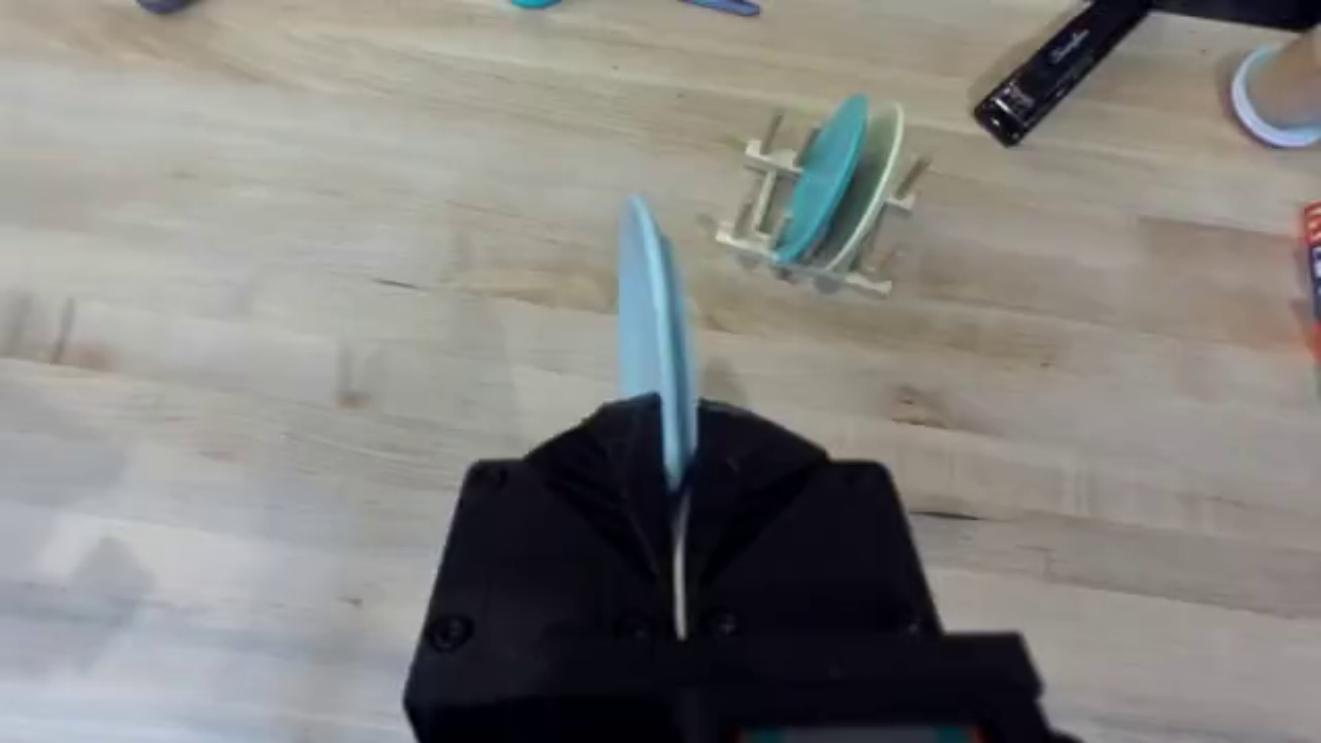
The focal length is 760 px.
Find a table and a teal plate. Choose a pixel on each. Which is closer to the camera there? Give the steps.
Table: pixel (312, 269), depth ≈ 52.4 cm
Teal plate: pixel (830, 176), depth ≈ 44.7 cm
Comparison: 44.7 < 52.4
Closer: teal plate
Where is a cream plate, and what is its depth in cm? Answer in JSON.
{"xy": [884, 170], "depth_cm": 42.8}
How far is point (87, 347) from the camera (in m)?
0.506
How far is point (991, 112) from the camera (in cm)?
56.0
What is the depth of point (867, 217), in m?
0.433
